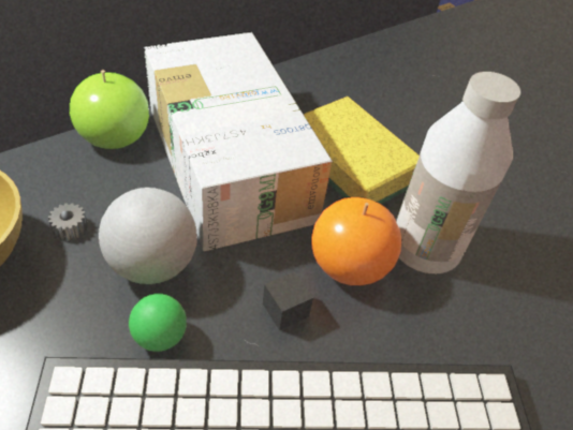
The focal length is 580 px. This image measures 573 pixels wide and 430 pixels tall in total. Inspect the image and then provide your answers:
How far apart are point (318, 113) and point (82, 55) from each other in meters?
0.458

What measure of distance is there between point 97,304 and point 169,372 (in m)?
0.084

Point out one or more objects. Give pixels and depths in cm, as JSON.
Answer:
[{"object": "bottle", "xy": [457, 175], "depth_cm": 36.9}, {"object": "box", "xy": [235, 139], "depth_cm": 42.1}, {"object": "gear", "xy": [68, 222], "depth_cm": 42.6}, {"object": "ball", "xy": [147, 236], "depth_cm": 36.8}]

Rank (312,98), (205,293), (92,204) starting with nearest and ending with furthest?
(205,293) < (92,204) < (312,98)

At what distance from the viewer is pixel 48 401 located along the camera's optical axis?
333mm

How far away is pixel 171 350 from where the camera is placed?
380 mm

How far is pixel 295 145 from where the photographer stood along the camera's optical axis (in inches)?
16.64

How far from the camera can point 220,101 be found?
45.0 centimetres

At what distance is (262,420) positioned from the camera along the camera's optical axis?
1.104ft

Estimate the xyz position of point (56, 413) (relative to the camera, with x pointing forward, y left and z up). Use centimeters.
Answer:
(32.8, 13.3, -11.4)

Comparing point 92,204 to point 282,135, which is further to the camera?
point 92,204

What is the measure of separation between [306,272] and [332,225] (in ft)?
0.174

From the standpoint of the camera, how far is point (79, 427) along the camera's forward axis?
32.7cm

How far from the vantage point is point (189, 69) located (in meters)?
0.474

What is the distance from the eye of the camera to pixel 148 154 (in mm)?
503

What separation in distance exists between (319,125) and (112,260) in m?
0.219

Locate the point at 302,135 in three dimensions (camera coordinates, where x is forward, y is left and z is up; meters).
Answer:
(0.431, -0.012, 0.059)
